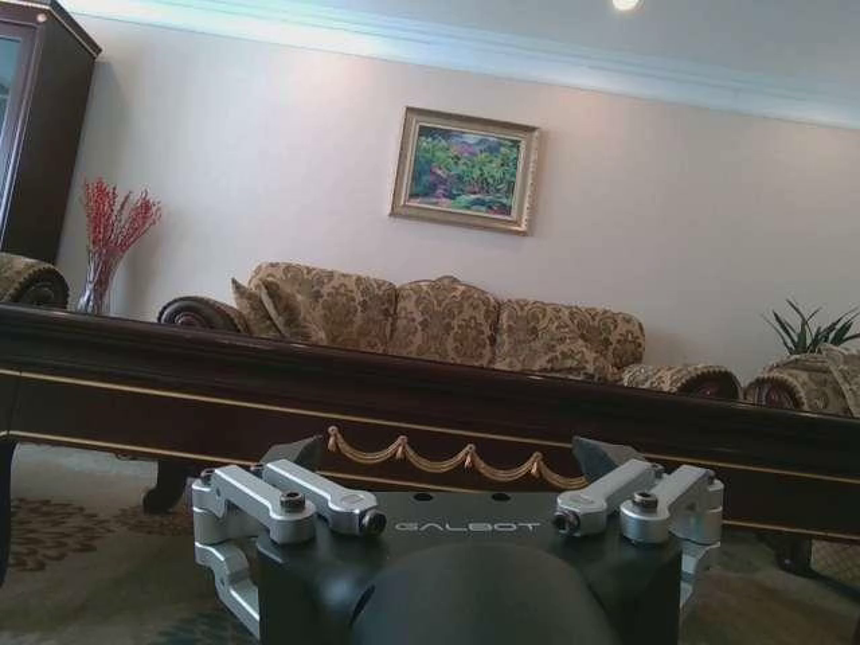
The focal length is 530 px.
Question: Is the breadth of the framed painting located at (466, 168) smaller than 1 meter? (yes/no)
Answer: Yes.

